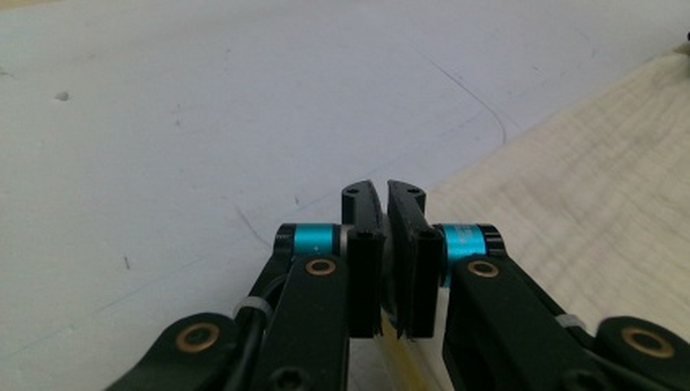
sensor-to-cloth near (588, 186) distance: 17cm
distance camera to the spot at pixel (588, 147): 19cm
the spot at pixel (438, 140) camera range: 18cm
